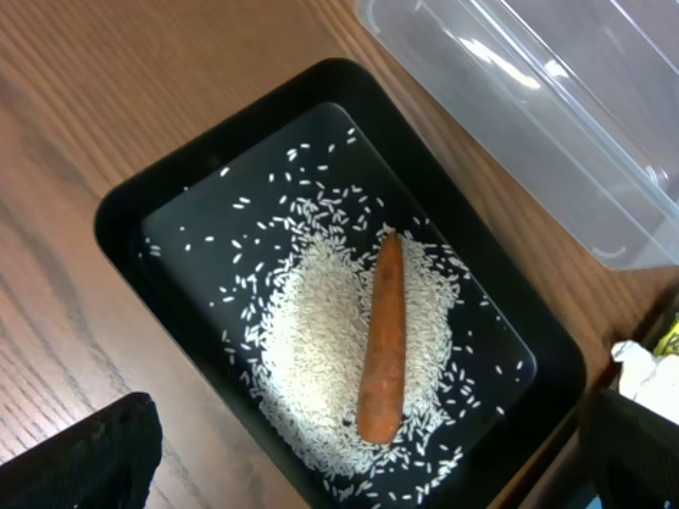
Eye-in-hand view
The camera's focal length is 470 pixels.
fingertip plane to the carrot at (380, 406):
5.3 in
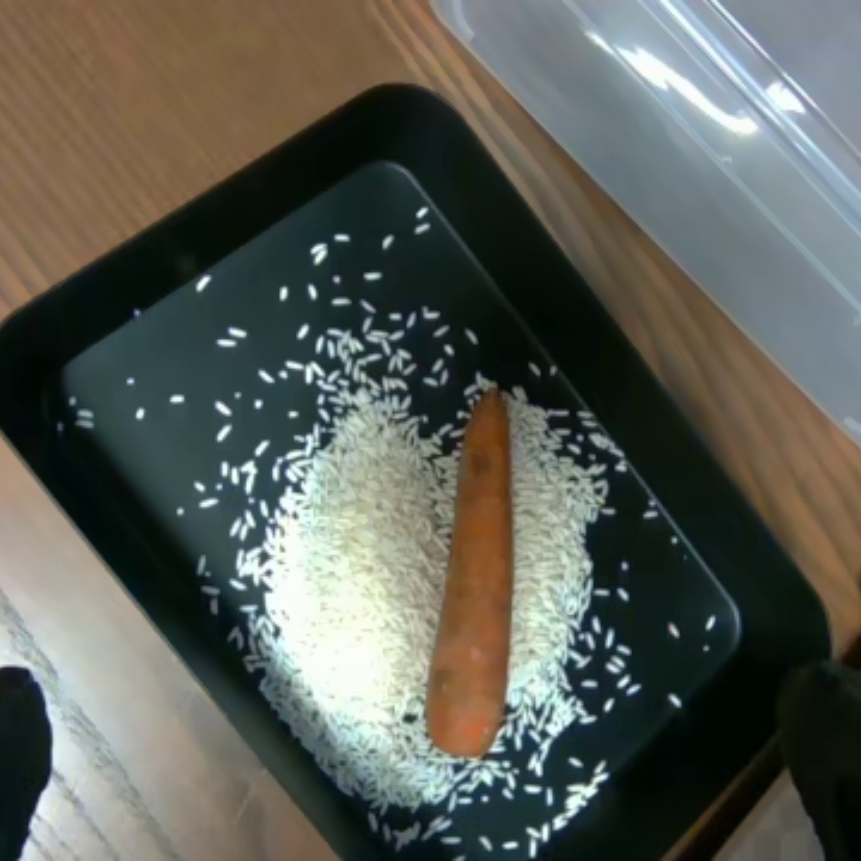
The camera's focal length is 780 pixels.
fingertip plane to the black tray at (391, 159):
9.8 in
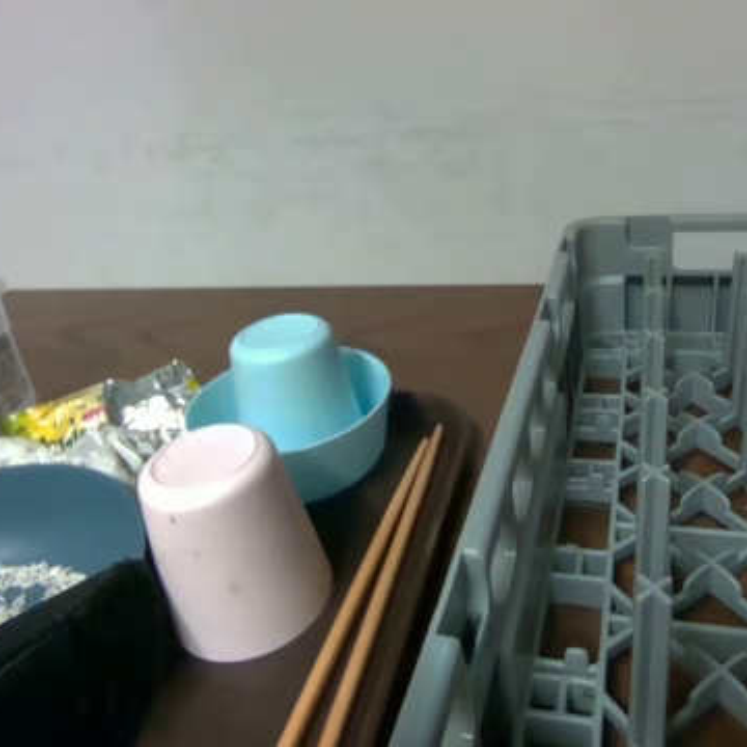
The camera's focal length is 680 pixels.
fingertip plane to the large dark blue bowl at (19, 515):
8.1 in
